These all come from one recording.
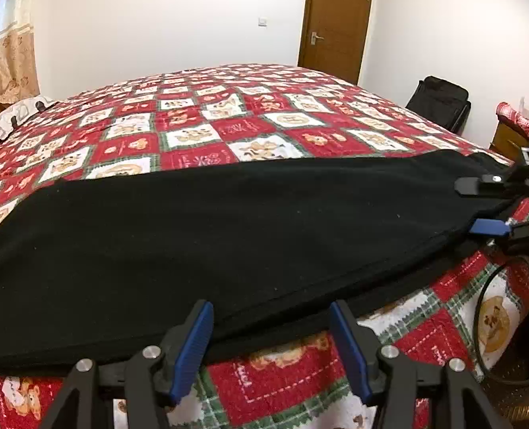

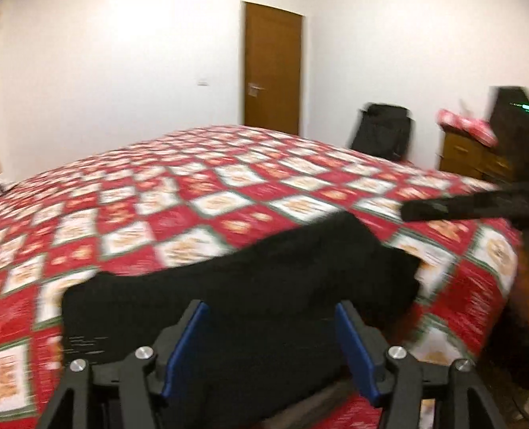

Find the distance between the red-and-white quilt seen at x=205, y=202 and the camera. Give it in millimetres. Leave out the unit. 422
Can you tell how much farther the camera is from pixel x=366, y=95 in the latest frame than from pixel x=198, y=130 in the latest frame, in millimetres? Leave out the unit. 777
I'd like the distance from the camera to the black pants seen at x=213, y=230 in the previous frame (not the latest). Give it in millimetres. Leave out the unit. 153
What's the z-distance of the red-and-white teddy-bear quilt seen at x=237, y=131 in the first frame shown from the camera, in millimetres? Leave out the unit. 342
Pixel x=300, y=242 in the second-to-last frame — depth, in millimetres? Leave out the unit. 149
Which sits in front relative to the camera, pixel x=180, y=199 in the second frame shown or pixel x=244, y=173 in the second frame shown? pixel x=180, y=199 in the second frame shown
